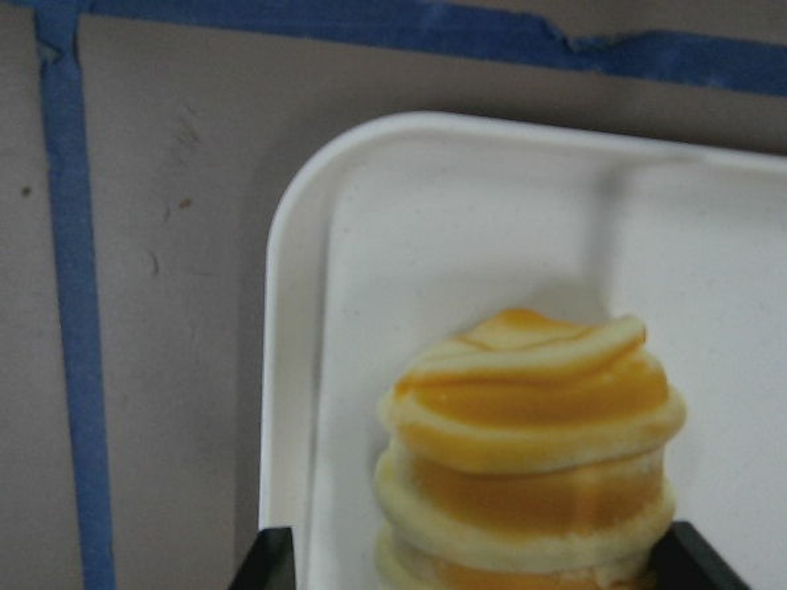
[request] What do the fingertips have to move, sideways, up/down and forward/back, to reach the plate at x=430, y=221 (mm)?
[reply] left 11mm, up 81mm and back 9mm
